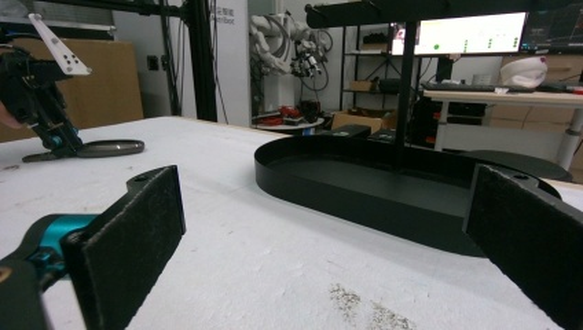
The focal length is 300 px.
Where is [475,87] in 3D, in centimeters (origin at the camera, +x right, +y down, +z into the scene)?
(84.1, -35.3, 135.8)

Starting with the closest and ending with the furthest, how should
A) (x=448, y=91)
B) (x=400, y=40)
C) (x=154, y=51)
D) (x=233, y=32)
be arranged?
(x=448, y=91), (x=400, y=40), (x=154, y=51), (x=233, y=32)

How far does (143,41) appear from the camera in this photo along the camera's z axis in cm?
233.3

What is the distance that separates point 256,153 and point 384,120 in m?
2.466

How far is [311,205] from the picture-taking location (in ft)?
0.922

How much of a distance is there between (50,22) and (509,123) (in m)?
2.862

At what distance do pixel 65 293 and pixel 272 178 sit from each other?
182mm

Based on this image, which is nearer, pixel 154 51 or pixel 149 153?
pixel 149 153

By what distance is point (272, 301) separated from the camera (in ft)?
0.571

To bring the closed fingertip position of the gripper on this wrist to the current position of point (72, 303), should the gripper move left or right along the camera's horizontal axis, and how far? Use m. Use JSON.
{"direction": "left", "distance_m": 0.137}

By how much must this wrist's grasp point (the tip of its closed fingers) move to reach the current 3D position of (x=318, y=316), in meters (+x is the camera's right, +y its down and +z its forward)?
(0.006, 0.077, 0.051)

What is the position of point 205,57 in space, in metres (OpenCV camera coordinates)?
(-0.417, -0.524, 1.453)

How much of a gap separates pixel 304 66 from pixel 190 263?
3.396 m

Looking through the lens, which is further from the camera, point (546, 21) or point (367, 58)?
point (367, 58)

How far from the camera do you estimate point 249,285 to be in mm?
187

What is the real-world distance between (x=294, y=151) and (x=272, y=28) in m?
3.015

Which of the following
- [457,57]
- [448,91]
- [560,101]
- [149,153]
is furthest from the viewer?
[457,57]

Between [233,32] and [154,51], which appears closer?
[154,51]

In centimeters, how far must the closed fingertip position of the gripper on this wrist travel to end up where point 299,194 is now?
17.5

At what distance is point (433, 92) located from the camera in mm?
1314

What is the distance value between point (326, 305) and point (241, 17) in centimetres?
297.4

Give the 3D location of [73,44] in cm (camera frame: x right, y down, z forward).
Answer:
(-126.4, -69.7, 172.2)

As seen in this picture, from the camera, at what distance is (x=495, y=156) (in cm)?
105.8

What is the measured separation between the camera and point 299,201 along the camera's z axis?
0.288 m

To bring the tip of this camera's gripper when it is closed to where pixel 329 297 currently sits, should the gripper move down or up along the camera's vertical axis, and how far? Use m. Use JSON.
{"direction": "down", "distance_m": 0.073}

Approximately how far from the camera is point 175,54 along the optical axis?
186.8 centimetres

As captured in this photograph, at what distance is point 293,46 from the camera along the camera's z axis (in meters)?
3.312
